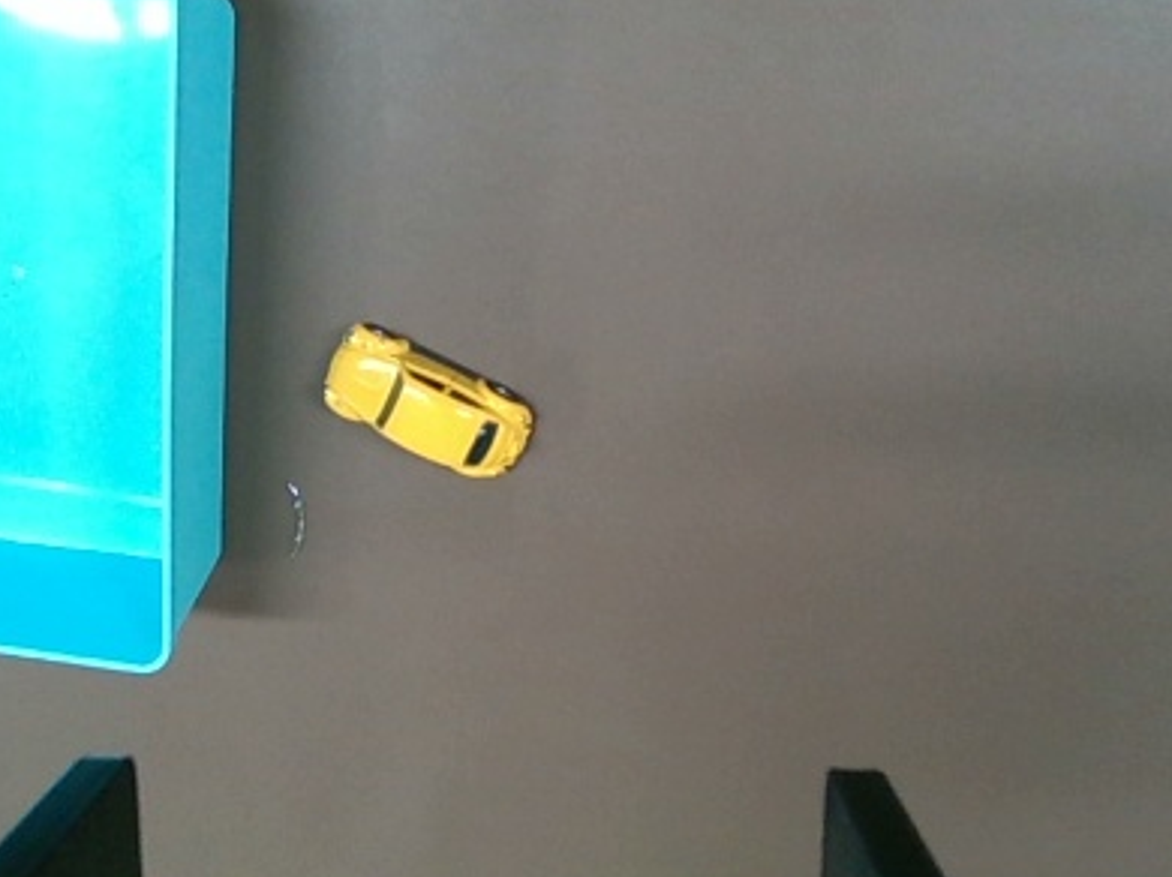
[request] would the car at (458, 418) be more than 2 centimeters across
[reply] yes
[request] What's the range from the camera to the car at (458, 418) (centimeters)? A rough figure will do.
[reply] 57
